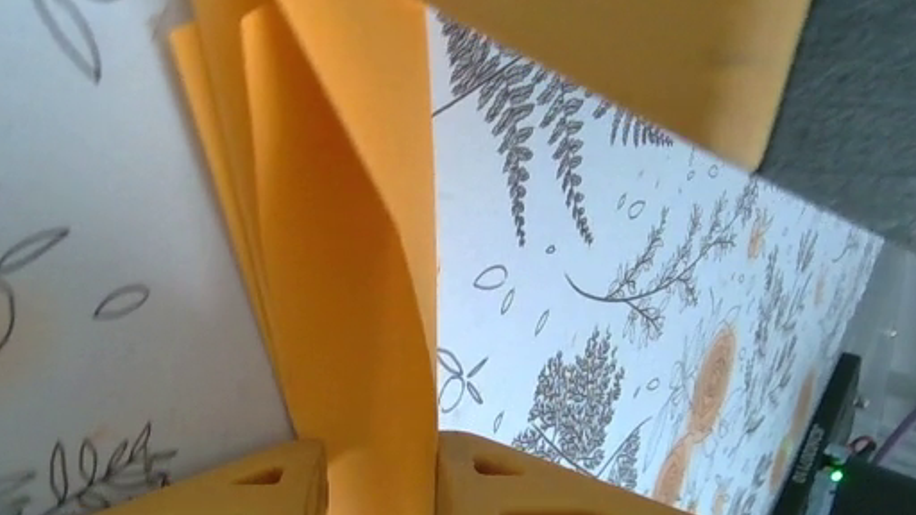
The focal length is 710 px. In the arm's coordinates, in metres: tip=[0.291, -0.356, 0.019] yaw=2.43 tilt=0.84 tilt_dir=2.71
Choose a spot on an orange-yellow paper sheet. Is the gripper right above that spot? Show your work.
Orange-yellow paper sheet: at (303, 56)
Spot straight below the gripper: (378, 469)
Error right in the picture ~ -0.008 m
Error up in the picture ~ 0.054 m
Picture right, in the arm's axes = (cos(yaw), sin(yaw)) = (cos(2.43), sin(2.43)) = (-0.757, 0.653)
Picture up, in the arm's axes = (-sin(yaw), cos(yaw)) = (-0.653, -0.757)
Move = error right * picture right + error up * picture up = -0.008 * (-0.757, 0.653) + 0.054 * (-0.653, -0.757) = (-0.029, -0.046) m
Goal = tip + move = (0.291, -0.356) + (-0.029, -0.046) = (0.262, -0.402) m
Length of the move = sqrt((-0.029)**2 + (-0.046)**2) = 0.054 m
Lined up (within 0.02 m)? 0.054 >= 0.02, so no
